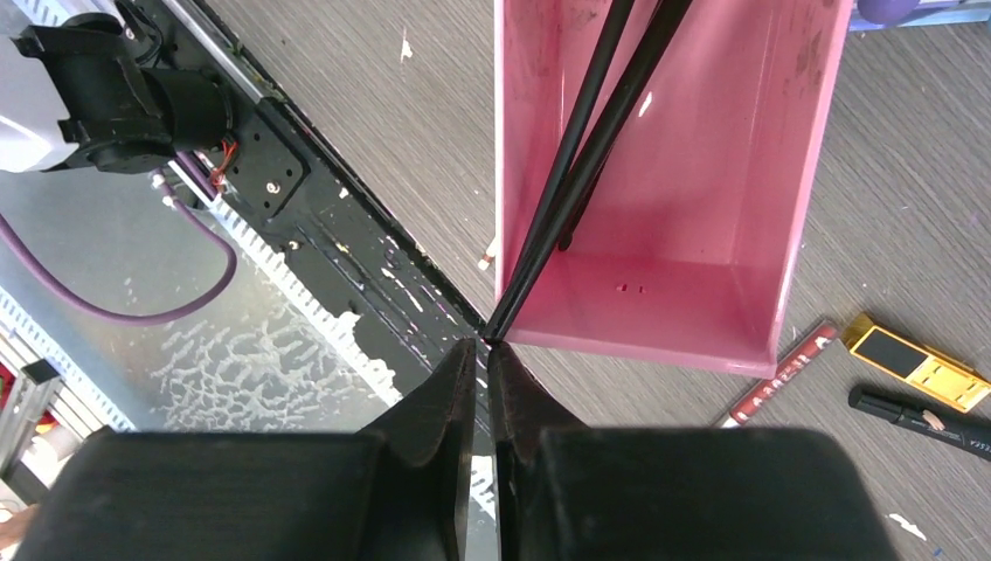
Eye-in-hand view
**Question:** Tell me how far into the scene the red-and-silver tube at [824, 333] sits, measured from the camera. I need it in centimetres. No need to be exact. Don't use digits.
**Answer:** thirty-three centimetres

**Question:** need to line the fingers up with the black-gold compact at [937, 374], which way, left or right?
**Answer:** right

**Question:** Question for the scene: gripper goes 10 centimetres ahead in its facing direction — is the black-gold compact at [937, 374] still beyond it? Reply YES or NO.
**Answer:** NO

